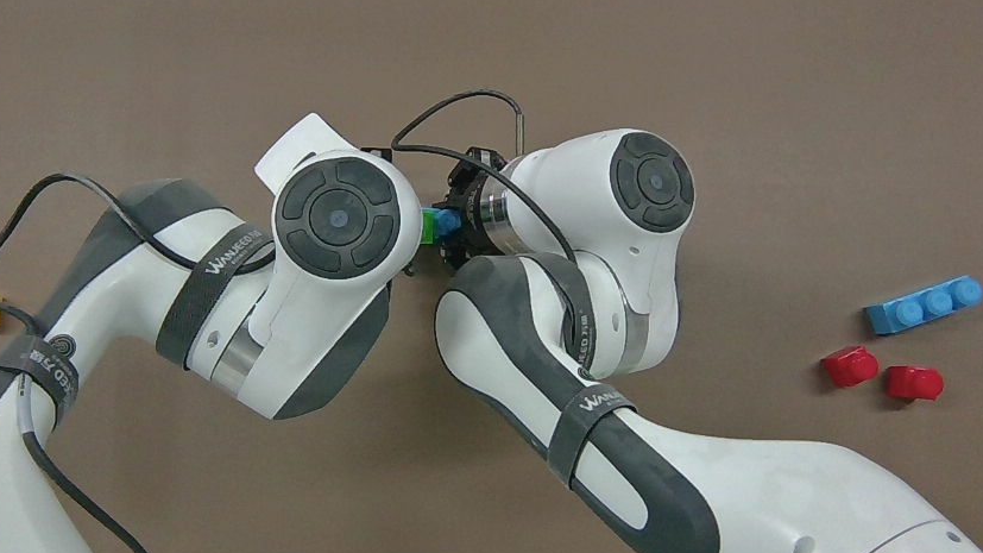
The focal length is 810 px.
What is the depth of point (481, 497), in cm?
83.4
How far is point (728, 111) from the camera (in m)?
0.88
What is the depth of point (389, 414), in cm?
84.2
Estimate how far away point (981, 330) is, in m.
0.85
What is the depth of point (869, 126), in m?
0.88
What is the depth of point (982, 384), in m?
0.84
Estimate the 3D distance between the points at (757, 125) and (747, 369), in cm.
26.1
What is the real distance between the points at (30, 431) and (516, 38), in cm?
63.9
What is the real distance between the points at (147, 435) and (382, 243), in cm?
51.5
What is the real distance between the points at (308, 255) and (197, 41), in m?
0.54
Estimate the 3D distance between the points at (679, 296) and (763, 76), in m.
0.41
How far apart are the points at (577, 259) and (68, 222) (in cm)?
57.9
